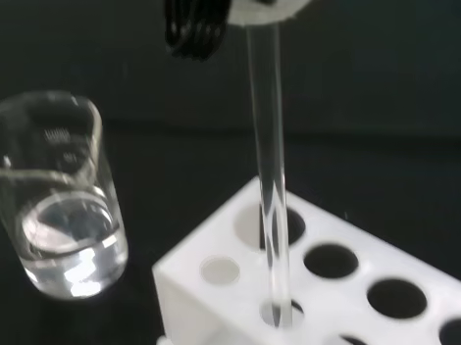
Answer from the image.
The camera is 281 millimeters above the tabletop.
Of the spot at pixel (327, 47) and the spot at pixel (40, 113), the spot at pixel (327, 47) is lower.
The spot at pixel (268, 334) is 90 millimeters above the tabletop.
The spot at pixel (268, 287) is 89 millimeters above the tabletop.
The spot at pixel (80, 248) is 38 millimeters above the tabletop.
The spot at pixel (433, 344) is 90 millimeters above the tabletop.
